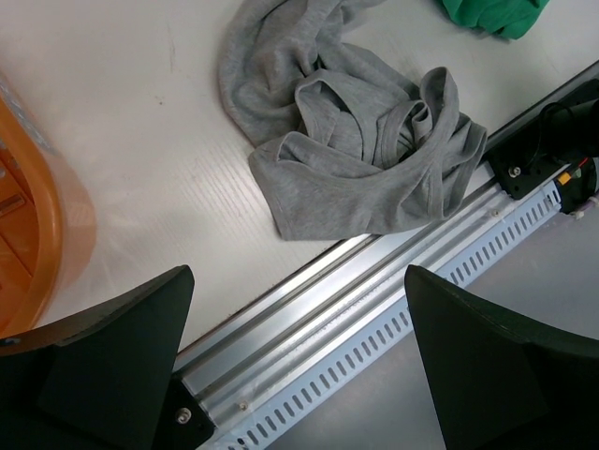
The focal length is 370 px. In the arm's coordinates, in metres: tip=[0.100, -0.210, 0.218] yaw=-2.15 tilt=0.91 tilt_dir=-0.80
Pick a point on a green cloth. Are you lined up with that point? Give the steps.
Green cloth: pixel (508, 19)
Going straight down, the gripper lands at: (243, 246)
Offset right in the image ≈ 0.290 m
Offset up in the image ≈ 0.248 m
Image right, in the arm's axes = (cos(yaw), sin(yaw)) = (cos(-2.15), sin(-2.15)) = (-0.547, -0.837)
Image up, in the arm's axes = (-sin(yaw), cos(yaw)) = (0.837, -0.547)
Move = offset right · image right + offset up · image up = 0.290 · (-0.547, -0.837) + 0.248 · (0.837, -0.547) = (0.049, -0.378) m
New position = tip + move = (0.100, -0.210) + (0.049, -0.378) = (0.149, -0.588) m
Distance to move = √(0.049² + (-0.378)²) = 0.381 m
Lined up (within 0.02 m)? 0.381 ≥ 0.02, so no
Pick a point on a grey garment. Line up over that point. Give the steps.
Grey garment: pixel (362, 152)
Going straight down, the gripper lands at: (243, 246)
Offset right in the image ≈ 0.112 m
Offset up in the image ≈ 0.091 m
Image right, in the arm's axes = (cos(yaw), sin(yaw)) = (cos(-2.15), sin(-2.15)) = (-0.547, -0.837)
Image up, in the arm's axes = (-sin(yaw), cos(yaw)) = (0.837, -0.547)
Move = offset right · image right + offset up · image up = 0.112 · (-0.547, -0.837) + 0.091 · (0.837, -0.547) = (0.015, -0.144) m
New position = tip + move = (0.100, -0.210) + (0.015, -0.144) = (0.115, -0.354) m
Distance to move = √(0.015² + (-0.144)²) = 0.145 m
Lined up to begin with (within 0.02 m)? 0.145 ≥ 0.02, so no
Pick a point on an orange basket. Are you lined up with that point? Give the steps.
Orange basket: pixel (47, 208)
Going straight down, the gripper lands at: (243, 246)
Offset right in the image ≈ -0.105 m
Offset up in the image ≈ 0.028 m
Image right, in the arm's axes = (cos(yaw), sin(yaw)) = (cos(-2.15), sin(-2.15)) = (-0.547, -0.837)
Image up, in the arm's axes = (-sin(yaw), cos(yaw)) = (0.837, -0.547)
Move = offset right · image right + offset up · image up = -0.105 · (-0.547, -0.837) + 0.028 · (0.837, -0.547) = (0.081, 0.073) m
New position = tip + move = (0.100, -0.210) + (0.081, 0.073) = (0.181, -0.137) m
Distance to move = √(0.081² + 0.073²) = 0.109 m
Lined up (within 0.02 m)? 0.109 ≥ 0.02, so no
